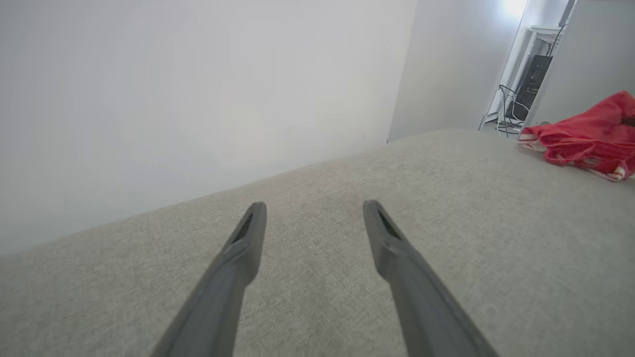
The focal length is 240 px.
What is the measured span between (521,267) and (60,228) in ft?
1.541

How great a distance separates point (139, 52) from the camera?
0.270 metres

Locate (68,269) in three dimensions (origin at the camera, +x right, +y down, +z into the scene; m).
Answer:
(-0.176, 0.071, 0.164)

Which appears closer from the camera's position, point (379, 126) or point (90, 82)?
point (90, 82)

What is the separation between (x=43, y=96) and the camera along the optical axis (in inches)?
9.13

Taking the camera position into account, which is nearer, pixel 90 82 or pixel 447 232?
pixel 447 232

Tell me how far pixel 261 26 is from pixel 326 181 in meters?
0.248

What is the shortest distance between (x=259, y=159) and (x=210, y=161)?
0.083 metres

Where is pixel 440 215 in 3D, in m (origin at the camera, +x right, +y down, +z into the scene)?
(0.112, 0.041, 0.216)

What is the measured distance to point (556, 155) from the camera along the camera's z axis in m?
0.366

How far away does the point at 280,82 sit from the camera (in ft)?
1.308

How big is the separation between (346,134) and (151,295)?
1.535 feet

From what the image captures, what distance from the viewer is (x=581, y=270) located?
0.166 m

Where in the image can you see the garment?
(588, 133)

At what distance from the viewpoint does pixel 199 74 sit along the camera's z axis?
1.046 ft

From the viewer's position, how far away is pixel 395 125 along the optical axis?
26.39 inches

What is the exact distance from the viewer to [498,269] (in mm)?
165

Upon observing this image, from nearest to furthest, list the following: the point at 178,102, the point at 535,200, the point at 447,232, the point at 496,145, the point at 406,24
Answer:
the point at 447,232
the point at 535,200
the point at 178,102
the point at 496,145
the point at 406,24
